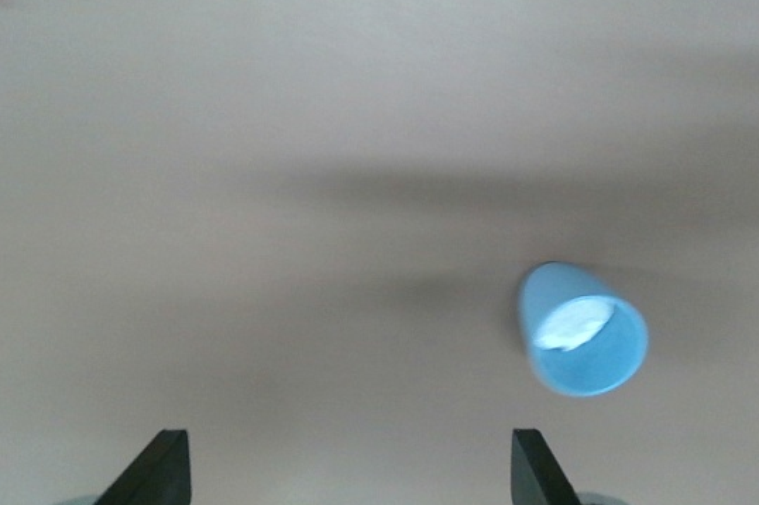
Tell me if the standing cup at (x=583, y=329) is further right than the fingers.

yes

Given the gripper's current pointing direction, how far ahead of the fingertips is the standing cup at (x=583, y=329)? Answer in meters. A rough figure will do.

0.26

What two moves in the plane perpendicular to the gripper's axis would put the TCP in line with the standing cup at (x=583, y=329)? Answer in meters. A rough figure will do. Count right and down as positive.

[0.17, 0.04]

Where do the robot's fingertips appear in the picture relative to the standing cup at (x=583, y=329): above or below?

below

